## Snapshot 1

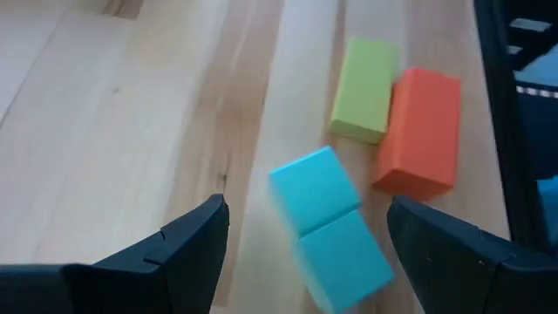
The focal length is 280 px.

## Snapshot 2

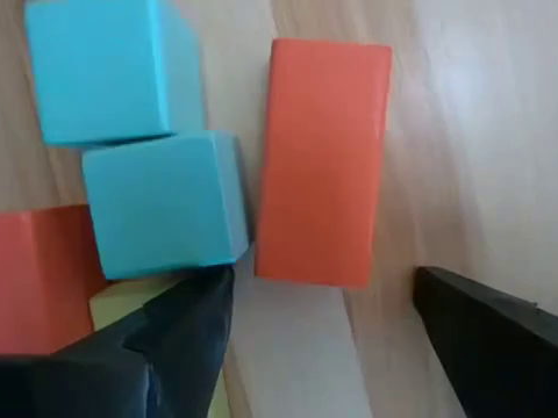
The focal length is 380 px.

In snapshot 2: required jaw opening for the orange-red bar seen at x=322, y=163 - 26 millimetres
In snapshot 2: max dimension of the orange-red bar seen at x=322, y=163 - 54 millimetres
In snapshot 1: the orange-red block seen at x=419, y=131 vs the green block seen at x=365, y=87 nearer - the orange-red block
